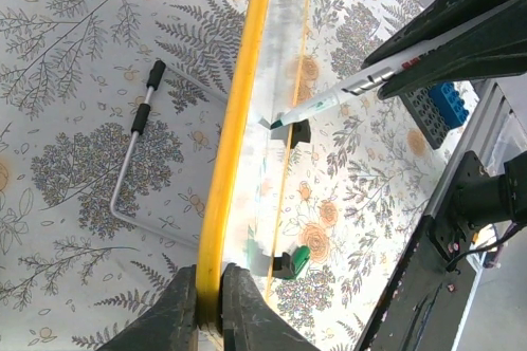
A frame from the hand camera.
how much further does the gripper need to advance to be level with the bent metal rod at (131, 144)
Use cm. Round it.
Approx. 21 cm
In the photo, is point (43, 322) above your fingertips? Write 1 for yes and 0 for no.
0
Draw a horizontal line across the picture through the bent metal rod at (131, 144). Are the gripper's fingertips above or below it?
Below
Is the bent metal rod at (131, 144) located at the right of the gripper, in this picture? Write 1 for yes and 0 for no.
0
